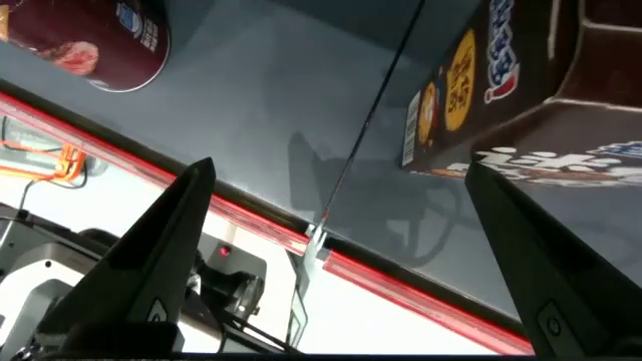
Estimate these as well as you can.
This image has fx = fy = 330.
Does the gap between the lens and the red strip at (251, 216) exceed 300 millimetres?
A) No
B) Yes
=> A
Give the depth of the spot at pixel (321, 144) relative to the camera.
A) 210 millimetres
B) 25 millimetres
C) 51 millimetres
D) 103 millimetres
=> A
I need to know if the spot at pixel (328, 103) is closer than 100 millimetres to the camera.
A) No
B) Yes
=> A
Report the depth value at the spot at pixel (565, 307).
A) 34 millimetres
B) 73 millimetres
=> B
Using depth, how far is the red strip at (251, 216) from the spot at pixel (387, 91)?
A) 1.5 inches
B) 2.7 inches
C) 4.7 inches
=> C
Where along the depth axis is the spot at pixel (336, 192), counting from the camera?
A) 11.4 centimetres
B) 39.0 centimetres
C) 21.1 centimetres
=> C
